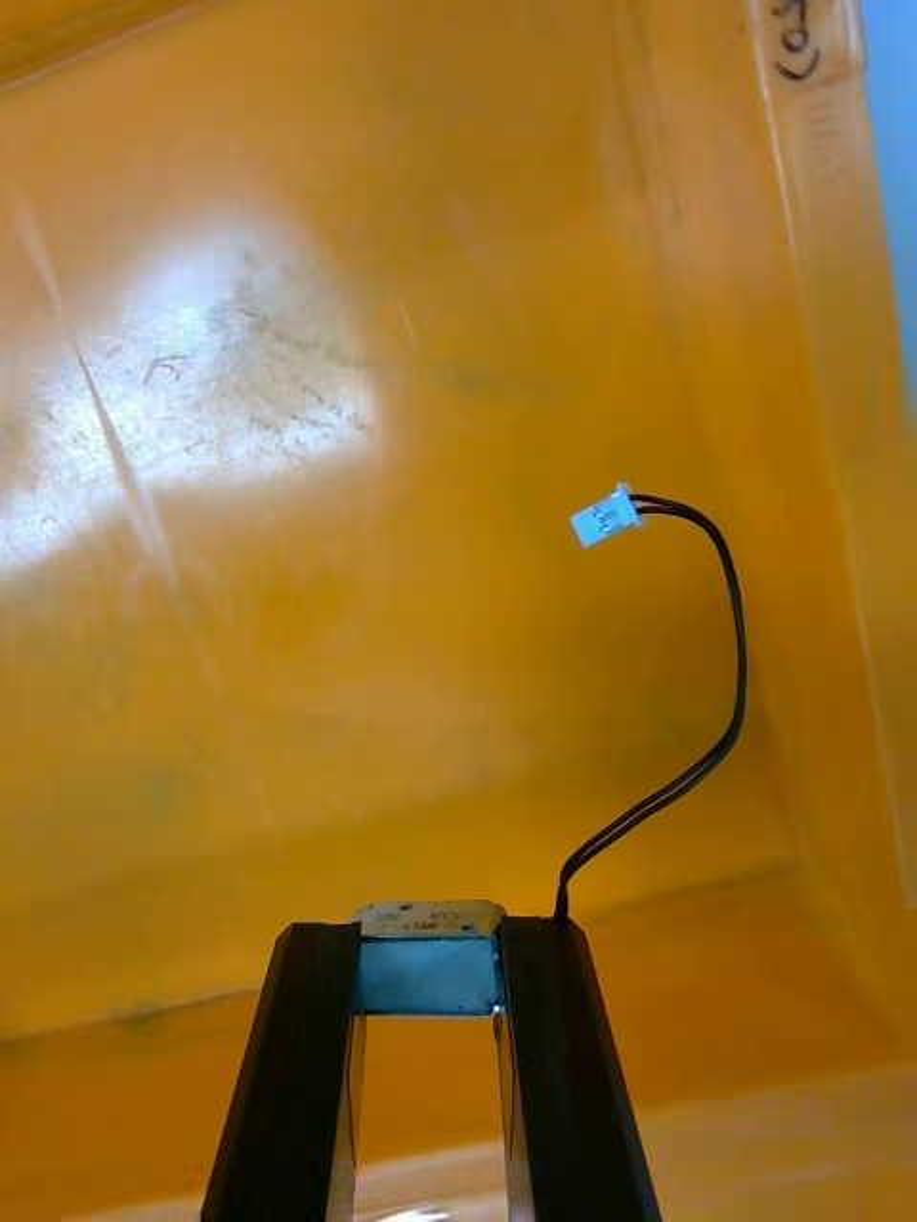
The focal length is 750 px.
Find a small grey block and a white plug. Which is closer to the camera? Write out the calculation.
Small grey block: at (430, 974), depth ≈ 9.9 cm
White plug: at (608, 516), depth ≈ 20.2 cm
Depths: 9.9 < 20.2
Closer to the camera: small grey block
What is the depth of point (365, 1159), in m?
0.188
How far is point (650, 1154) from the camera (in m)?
0.180
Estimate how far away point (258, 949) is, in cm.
24.9
